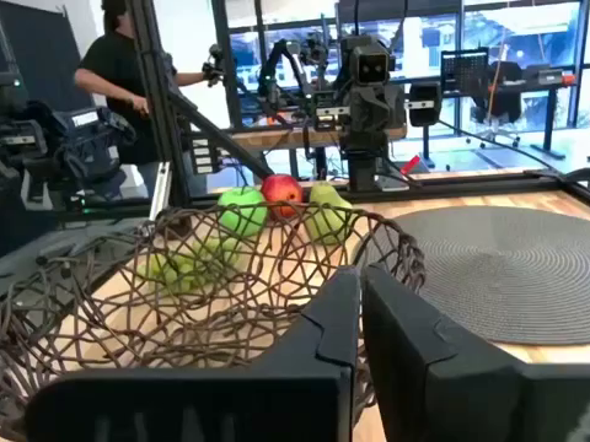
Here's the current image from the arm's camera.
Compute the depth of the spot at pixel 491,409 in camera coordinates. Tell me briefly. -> 3.9 cm, roughly.
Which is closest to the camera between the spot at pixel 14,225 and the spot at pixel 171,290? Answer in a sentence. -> The spot at pixel 171,290 sits closer.
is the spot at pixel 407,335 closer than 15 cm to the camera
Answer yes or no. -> Yes.
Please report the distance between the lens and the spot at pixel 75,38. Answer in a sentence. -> It's 360.2 cm away.
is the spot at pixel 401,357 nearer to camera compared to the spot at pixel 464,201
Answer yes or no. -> Yes.
